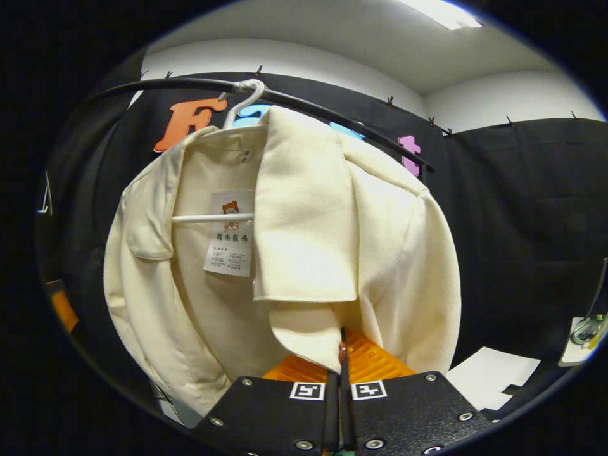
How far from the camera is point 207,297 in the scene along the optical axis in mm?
200

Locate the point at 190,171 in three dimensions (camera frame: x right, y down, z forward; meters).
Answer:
(-0.131, -0.072, 0.197)

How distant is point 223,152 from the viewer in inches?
8.19

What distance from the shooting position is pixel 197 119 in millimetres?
679

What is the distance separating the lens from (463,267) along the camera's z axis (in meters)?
0.926

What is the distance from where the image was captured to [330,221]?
0.390 feet

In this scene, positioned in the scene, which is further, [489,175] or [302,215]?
[489,175]

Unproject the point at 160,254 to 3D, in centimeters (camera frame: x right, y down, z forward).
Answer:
(-15.5, 3.0, 17.5)

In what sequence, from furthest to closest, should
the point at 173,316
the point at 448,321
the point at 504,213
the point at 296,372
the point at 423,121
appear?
the point at 423,121, the point at 504,213, the point at 173,316, the point at 448,321, the point at 296,372

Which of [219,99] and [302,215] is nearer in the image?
[302,215]

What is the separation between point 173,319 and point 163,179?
173 millimetres

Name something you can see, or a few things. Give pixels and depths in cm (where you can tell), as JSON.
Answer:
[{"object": "white table", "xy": [496, 379]}, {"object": "jacket", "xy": [318, 240], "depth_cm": 11.5}, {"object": "red button", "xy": [342, 351], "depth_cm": 9.4}]

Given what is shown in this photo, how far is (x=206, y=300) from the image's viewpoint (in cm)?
19.9

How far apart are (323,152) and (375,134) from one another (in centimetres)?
23.8

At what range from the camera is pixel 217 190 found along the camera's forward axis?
20.7 centimetres

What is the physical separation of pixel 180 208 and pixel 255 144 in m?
0.113

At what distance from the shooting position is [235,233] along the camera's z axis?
20.1 centimetres

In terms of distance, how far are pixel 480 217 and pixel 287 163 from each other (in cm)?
128.6
